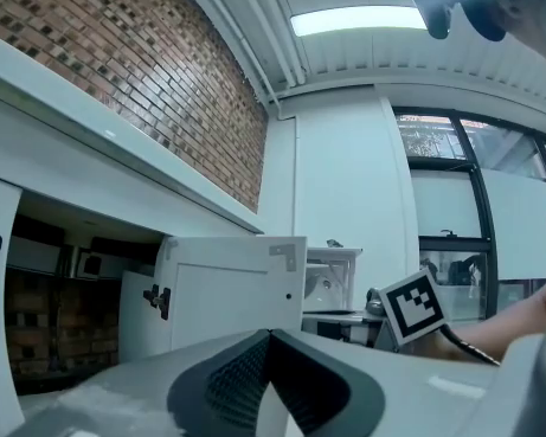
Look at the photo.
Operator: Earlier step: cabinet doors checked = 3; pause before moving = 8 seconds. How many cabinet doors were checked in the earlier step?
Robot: In the earlier step, 3 cabinet doors were checked.
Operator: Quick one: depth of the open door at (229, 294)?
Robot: approximately 9.7 inches
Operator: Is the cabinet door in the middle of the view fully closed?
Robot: No, it is open.
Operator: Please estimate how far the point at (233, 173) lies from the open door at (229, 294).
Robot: approximately 50.3 inches
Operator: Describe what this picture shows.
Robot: A dark gripper points toward an open white cabinet below a brick wall, with a black-and-white square marker, part of a person's arm and dark-framed windows on the right.
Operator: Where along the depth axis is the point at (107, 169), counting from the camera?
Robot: approximately 8.6 inches
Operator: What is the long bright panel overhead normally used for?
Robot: Lighting the room.
